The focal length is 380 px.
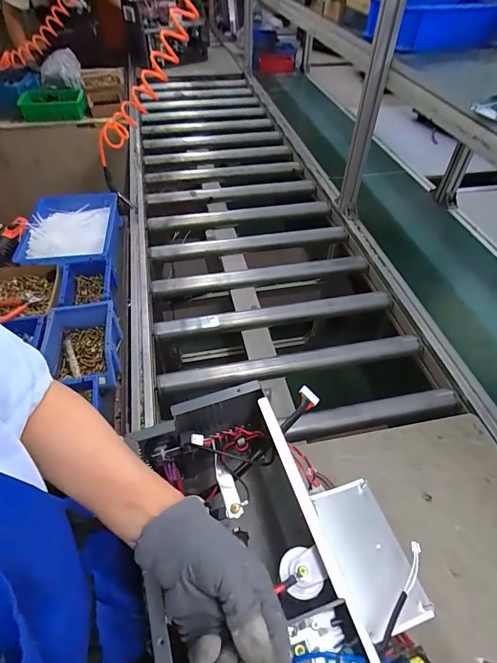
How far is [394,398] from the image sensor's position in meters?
0.758

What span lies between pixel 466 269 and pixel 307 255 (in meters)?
0.493

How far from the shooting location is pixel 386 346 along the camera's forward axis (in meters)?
0.850

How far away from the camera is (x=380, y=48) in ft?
2.631

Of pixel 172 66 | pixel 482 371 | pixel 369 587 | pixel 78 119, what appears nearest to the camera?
pixel 369 587

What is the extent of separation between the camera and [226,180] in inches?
54.99

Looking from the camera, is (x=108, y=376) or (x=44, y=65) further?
(x=44, y=65)

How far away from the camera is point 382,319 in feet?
4.747

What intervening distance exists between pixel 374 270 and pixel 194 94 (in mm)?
1443

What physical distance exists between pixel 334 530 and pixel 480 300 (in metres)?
1.005

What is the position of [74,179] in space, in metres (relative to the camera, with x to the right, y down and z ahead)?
(-0.762, -0.666, 1.652)

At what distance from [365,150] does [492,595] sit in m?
0.997

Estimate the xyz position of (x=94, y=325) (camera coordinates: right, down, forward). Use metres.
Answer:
(-0.316, -0.012, 0.775)

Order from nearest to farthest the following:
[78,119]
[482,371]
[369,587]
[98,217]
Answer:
[369,587] → [482,371] → [98,217] → [78,119]

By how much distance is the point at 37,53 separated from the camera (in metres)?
1.742

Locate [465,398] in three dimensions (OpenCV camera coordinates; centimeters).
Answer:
(43.7, 13.6, 75.9)

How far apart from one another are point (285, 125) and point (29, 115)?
1.088 meters

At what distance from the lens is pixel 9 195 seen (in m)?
1.640

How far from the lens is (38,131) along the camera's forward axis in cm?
159.9

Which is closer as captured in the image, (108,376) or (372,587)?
(372,587)

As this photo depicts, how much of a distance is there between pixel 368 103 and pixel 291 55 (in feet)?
4.830

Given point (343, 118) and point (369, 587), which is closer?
point (369, 587)

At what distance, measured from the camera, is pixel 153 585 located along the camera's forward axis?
1.137 feet
